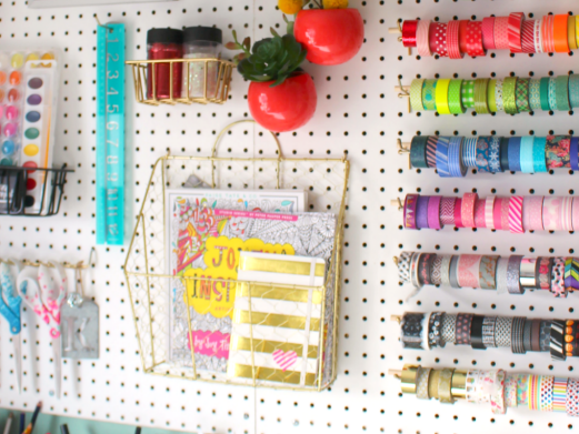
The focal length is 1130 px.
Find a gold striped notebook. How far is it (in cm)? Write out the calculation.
Pixel: (279, 319)
Endpoints: (273, 380), (283, 255)
Apparent size = √((283 - 273)² + (380 - 255)²) = 125 px
Actual size ≈ 17.3 cm
Distance = focal length · actual size / apparent size = 1130 · 17.3 / 125 = 156.4 cm
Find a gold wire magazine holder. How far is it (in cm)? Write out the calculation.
Pixel: (227, 275)
Endpoints: (229, 382), (249, 119)
Apparent size = √((249 - 229)² + (382 - 119)²) = 264 px
Actual size ≈ 38.0 cm
Distance = focal length · actual size / apparent size = 1130 · 38.0 / 264 = 162.7 cm
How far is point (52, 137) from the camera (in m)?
1.736
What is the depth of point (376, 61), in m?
1.568
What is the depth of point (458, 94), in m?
1.468
